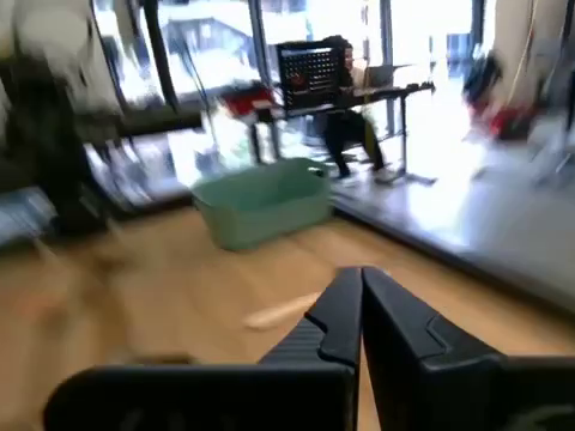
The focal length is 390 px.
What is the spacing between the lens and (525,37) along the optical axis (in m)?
3.848

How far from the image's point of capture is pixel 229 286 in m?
0.470

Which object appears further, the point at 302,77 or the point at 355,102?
the point at 355,102

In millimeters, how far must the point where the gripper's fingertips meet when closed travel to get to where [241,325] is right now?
311

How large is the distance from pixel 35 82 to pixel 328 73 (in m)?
2.163

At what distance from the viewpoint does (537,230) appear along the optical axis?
7.230 ft

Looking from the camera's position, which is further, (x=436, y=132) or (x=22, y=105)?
(x=436, y=132)

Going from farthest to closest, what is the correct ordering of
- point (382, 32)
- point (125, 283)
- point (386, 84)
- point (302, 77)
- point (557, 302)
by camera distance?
point (382, 32), point (386, 84), point (302, 77), point (125, 283), point (557, 302)

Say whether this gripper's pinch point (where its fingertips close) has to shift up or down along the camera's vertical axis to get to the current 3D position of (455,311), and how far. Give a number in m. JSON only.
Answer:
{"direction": "down", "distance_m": 0.075}

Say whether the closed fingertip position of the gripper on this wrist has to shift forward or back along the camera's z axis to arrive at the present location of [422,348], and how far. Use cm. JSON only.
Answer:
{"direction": "back", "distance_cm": 4.8}

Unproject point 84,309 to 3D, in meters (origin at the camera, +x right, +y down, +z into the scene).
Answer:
(-0.233, 0.109, 0.470)

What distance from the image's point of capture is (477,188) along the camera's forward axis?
293.6 centimetres

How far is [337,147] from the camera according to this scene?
10.451 feet

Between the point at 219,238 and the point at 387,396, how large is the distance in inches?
19.70

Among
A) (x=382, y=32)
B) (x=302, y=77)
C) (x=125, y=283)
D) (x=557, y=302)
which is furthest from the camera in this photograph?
(x=382, y=32)

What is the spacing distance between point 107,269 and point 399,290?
55.1 cm

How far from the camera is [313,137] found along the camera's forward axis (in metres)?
3.360

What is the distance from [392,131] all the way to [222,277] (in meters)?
3.449

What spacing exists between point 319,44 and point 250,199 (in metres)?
2.008

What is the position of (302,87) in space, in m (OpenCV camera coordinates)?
(0.099, -0.792, 2.417)

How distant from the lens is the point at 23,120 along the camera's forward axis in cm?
51.4

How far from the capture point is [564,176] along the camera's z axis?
9.600ft

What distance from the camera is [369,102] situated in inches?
106.75

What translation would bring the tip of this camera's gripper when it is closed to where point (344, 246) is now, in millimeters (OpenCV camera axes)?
(58, 23, 417)

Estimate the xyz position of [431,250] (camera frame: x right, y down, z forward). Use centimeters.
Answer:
(17.4, 4.3, 45.4)

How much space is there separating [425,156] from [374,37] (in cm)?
142.3
